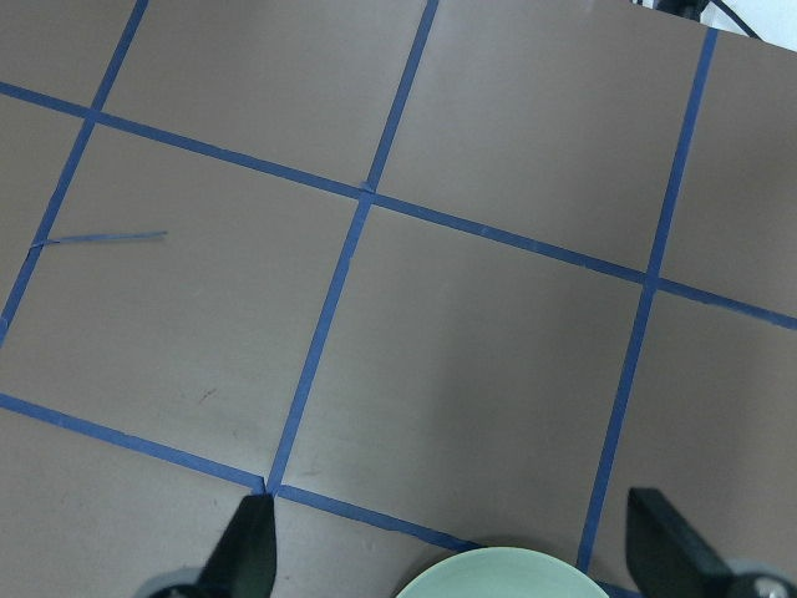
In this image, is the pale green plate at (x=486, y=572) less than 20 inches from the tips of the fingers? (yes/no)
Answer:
Yes.
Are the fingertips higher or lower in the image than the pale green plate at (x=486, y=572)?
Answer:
Higher.
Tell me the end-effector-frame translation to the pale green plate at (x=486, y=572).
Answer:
Right 1.8 inches, down 6.6 inches and forward 9.4 inches.
